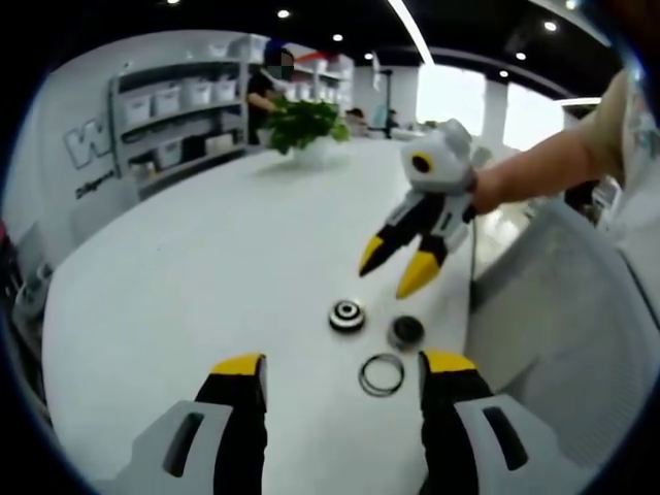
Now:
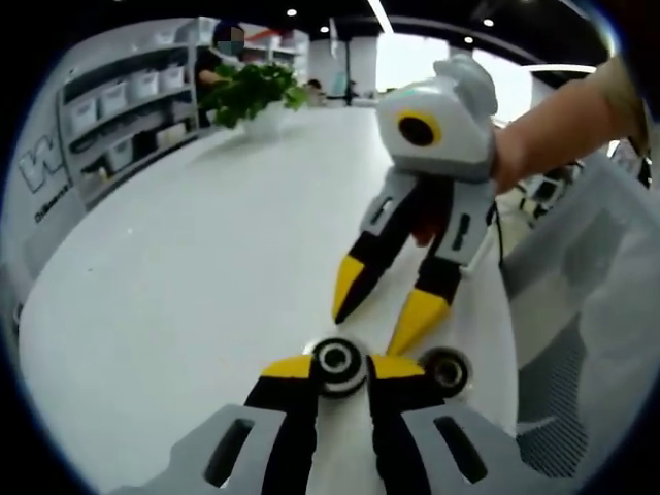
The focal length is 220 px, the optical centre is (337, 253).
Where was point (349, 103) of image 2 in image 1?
[388, 135]
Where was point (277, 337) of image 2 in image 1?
[316, 300]
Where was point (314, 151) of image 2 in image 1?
[351, 184]
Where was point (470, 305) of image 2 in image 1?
[439, 300]
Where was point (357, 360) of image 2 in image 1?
[359, 312]
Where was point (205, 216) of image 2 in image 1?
[267, 224]
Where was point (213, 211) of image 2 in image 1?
[274, 223]
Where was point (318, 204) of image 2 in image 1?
[350, 228]
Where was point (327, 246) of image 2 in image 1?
[352, 255]
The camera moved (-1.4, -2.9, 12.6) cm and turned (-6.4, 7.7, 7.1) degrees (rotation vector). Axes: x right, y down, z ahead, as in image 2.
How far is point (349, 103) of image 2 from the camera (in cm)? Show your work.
In image 1: (388, 135)
Lens distortion: too large to triangulate
Depth: about 170.8 cm
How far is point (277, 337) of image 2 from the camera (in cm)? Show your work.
In image 1: (316, 300)
Lens distortion: too large to triangulate
Depth: about 15.3 cm
